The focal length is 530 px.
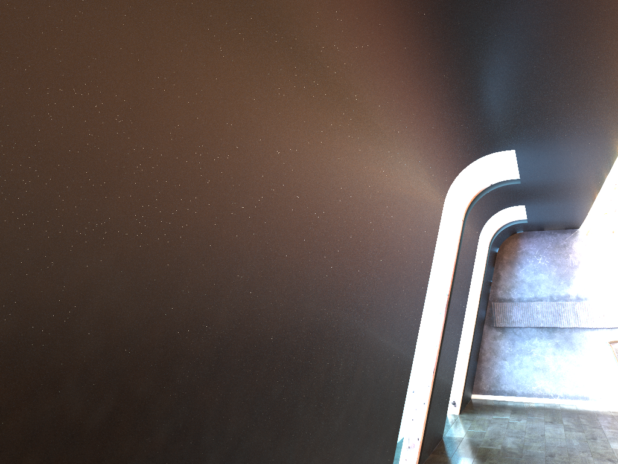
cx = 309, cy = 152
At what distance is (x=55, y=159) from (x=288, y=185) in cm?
105

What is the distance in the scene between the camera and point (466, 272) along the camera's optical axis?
6800 millimetres

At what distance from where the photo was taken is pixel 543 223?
9153 millimetres

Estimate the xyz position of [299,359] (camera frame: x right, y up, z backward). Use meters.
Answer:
(-0.04, -0.93, -2.37)

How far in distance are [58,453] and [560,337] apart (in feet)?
33.7

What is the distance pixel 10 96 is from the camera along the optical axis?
0.98 meters

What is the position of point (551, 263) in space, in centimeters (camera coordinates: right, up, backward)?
(459, -211, -1003)

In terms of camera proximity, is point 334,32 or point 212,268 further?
point 334,32

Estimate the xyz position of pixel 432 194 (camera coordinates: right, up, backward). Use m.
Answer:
(1.01, -0.35, -4.34)

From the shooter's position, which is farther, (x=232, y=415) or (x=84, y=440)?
(x=232, y=415)

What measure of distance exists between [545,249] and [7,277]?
10.6 m

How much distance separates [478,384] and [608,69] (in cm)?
854

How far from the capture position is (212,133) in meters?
1.55

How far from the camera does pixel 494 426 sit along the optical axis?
7.66 m

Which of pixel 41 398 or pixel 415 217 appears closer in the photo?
pixel 41 398

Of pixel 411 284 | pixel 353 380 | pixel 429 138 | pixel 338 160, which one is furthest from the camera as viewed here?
pixel 411 284

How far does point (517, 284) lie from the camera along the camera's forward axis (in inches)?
401

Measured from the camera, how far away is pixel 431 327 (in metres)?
5.90

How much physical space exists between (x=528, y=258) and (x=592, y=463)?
4.67 m

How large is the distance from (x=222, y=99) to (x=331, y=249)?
1.18m

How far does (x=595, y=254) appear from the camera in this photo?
385 inches

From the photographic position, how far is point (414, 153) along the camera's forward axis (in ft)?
11.8

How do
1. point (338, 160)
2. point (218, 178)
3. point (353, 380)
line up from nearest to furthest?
point (218, 178)
point (338, 160)
point (353, 380)
